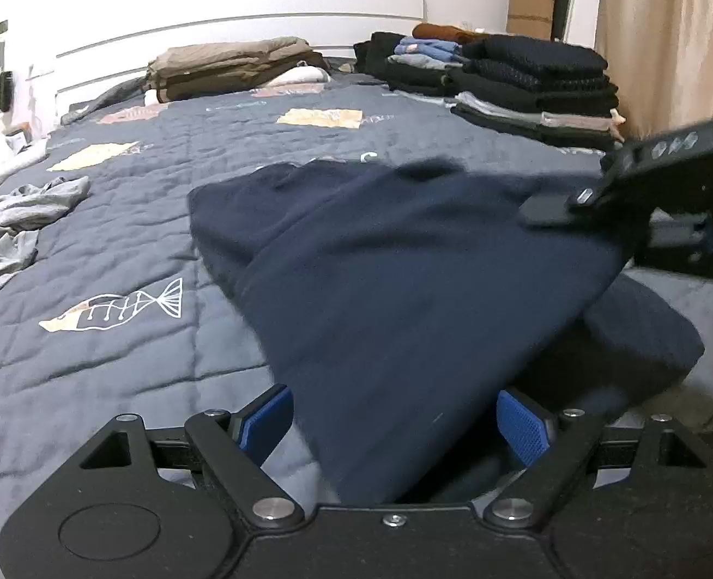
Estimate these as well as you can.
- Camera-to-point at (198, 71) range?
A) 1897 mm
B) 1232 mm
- B)
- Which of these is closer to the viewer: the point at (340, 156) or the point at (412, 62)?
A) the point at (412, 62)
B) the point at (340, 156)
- B)
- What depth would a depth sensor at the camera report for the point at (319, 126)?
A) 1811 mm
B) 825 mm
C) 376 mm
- B)
